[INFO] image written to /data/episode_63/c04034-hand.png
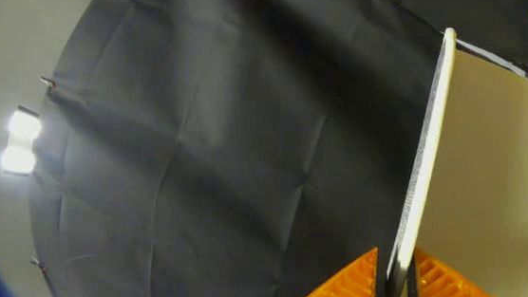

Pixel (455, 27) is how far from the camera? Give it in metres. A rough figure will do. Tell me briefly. About 0.78 m.
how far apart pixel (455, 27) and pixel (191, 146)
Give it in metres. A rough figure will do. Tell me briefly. Roughly 0.90 m in a straight line.
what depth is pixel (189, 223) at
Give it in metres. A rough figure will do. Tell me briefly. 0.81 m from the camera.
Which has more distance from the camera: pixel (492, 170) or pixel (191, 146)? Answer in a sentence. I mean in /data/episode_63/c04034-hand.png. It's pixel (191, 146).
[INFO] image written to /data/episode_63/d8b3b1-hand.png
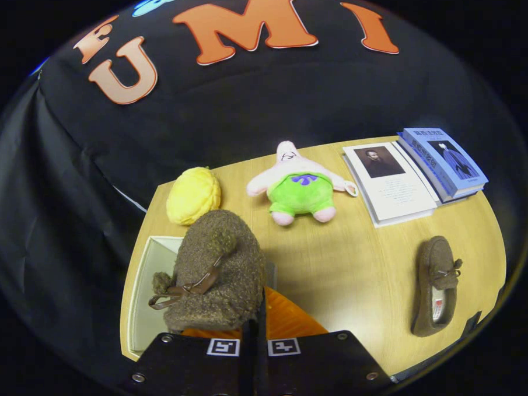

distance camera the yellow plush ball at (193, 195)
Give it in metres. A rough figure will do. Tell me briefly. Depth: 0.44 m.
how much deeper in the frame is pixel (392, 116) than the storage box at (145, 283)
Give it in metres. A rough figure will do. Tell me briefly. Looks like 0.29 m.
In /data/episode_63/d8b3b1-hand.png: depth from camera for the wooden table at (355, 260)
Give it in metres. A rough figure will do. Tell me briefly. 0.34 m or so.
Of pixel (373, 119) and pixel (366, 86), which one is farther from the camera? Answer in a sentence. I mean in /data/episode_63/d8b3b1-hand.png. Pixel (373, 119) lies farther out.
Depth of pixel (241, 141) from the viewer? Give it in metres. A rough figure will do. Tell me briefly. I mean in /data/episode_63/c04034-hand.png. 0.81 m, roughly.
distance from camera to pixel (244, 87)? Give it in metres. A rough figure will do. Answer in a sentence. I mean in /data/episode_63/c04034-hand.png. It's about 0.82 m away.
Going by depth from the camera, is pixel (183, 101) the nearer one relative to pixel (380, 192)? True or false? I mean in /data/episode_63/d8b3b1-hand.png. False.
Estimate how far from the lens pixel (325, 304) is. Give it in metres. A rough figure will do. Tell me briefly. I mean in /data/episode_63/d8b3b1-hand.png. Roughly 0.30 m from the viewpoint.
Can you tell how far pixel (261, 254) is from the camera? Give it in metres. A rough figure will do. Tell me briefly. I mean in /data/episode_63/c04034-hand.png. Roughly 0.78 m from the viewpoint.
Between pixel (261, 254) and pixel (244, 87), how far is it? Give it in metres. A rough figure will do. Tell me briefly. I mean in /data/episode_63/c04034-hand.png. Around 0.49 m, point to point.
